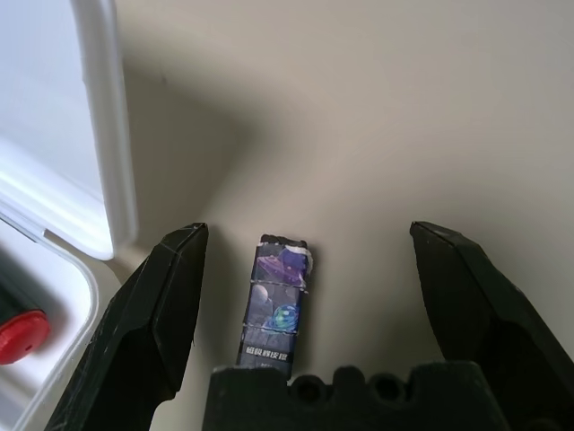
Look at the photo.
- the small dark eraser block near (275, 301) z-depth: 4.2 in
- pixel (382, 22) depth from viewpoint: 5.4 in
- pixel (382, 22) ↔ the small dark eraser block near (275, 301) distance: 4.5 in
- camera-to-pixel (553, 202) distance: 4.5 in
